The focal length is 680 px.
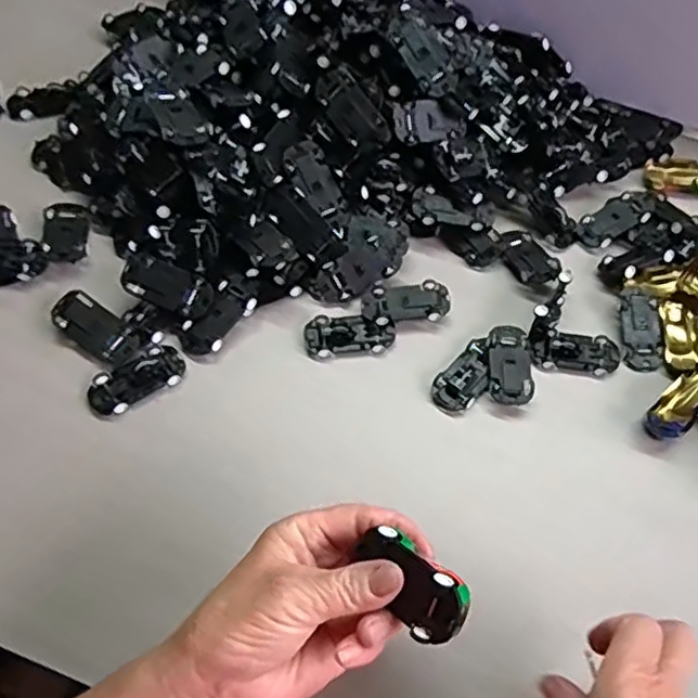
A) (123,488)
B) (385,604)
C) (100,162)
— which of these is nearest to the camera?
(385,604)

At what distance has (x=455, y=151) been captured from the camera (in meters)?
0.532

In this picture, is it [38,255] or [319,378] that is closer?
[319,378]

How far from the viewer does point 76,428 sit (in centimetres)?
47.8

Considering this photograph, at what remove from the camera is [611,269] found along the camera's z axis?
0.520m

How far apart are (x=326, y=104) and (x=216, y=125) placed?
0.081m

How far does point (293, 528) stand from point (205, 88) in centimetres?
35.8

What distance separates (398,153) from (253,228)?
0.130 m

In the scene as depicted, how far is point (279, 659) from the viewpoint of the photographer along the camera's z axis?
297mm

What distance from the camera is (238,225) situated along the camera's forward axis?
0.526 meters

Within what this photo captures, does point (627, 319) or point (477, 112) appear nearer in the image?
point (627, 319)

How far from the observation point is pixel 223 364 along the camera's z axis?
501 mm

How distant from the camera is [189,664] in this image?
294 millimetres

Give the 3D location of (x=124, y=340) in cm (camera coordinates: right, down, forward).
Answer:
(-15.4, -0.3, 50.9)

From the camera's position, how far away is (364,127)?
511 mm

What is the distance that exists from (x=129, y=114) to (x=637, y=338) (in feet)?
1.341

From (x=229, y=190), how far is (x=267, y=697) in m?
0.335

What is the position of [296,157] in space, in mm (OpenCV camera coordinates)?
(-35, -138, 528)

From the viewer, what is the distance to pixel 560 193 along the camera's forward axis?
1.859 ft

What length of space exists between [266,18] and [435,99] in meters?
0.144

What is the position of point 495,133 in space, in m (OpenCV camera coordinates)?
(0.121, -0.173, 0.563)

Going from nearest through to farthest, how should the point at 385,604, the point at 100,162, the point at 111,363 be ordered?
the point at 385,604
the point at 111,363
the point at 100,162
